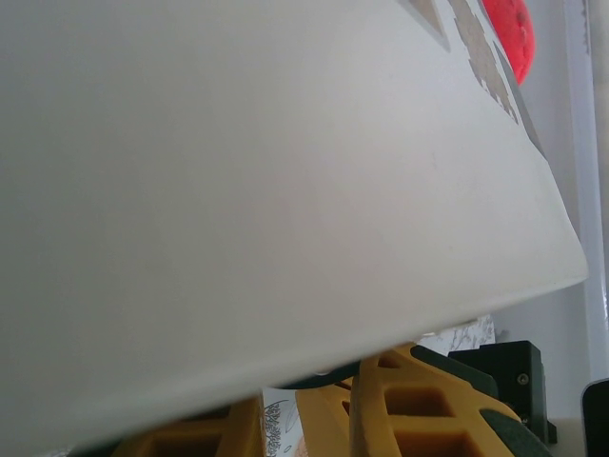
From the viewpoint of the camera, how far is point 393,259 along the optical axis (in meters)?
0.060

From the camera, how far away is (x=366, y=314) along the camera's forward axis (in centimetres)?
5.4

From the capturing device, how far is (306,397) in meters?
0.130

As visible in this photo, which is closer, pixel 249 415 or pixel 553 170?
pixel 249 415

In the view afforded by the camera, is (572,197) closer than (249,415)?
No

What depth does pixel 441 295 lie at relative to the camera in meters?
0.066

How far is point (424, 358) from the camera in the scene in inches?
5.36

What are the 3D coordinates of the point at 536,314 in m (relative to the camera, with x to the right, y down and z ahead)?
(0.395, 0.144, 0.622)

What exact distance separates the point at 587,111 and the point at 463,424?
2.086 ft

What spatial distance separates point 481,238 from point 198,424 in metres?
0.068

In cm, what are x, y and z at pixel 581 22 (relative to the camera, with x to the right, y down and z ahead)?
(38.7, -28.4, 51.2)

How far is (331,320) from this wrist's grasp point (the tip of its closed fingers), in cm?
4.9

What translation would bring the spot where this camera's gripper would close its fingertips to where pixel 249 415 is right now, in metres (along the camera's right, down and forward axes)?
(-0.010, -0.004, -0.031)

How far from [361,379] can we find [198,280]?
4.7cm

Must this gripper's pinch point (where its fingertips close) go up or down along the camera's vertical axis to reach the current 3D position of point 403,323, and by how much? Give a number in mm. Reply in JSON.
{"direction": "up", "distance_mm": 20}

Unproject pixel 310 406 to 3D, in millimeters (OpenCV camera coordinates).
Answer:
(4, 61, 128)

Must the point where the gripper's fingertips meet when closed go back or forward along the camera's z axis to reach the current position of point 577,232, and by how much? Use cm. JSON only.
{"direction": "forward", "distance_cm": 47.0}

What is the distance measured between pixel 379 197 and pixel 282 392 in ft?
0.575

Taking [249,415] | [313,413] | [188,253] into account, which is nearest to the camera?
[188,253]

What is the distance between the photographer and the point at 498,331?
66.6 cm

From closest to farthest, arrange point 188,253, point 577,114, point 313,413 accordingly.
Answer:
point 188,253 < point 313,413 < point 577,114

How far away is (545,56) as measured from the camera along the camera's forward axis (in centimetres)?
54.4

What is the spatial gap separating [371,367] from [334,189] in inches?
1.71

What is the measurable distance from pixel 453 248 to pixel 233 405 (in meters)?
0.050

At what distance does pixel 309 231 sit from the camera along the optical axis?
5.1 centimetres

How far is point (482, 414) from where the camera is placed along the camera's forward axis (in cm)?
6.1
